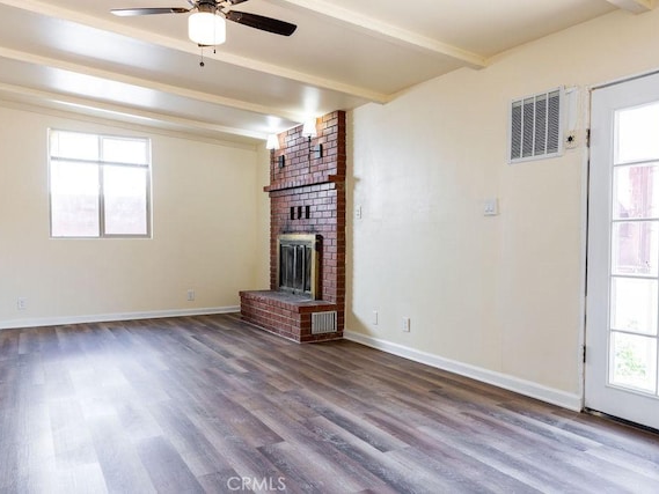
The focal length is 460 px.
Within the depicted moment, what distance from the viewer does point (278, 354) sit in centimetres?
439

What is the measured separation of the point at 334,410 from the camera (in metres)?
2.99

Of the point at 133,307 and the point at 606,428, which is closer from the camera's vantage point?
the point at 606,428

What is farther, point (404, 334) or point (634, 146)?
point (404, 334)

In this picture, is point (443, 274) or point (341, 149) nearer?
point (443, 274)

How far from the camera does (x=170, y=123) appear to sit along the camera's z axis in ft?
18.6

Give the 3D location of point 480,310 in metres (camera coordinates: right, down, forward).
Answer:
(1.21, 0.51, 3.69)

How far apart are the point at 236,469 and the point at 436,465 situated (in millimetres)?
979

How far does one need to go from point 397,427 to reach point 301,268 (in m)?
3.22

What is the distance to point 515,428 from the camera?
2736 mm

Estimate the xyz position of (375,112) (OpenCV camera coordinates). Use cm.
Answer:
(48, -141, 478)

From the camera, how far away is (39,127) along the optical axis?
543 centimetres

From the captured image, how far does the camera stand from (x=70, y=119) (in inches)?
220

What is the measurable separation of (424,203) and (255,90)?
199 centimetres

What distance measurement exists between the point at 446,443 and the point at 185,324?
4.11 m

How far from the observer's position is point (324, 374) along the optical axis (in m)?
3.78

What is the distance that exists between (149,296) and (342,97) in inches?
147

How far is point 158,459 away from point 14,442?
84cm

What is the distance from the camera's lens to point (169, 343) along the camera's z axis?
15.6 feet

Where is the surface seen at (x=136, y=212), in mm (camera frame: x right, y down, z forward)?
(-2644, -475, 6157)

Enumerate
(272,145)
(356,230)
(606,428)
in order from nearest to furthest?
1. (606,428)
2. (356,230)
3. (272,145)

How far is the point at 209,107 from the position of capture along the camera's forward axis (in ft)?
16.5

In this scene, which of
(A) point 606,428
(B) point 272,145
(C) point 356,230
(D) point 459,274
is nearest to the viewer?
(A) point 606,428
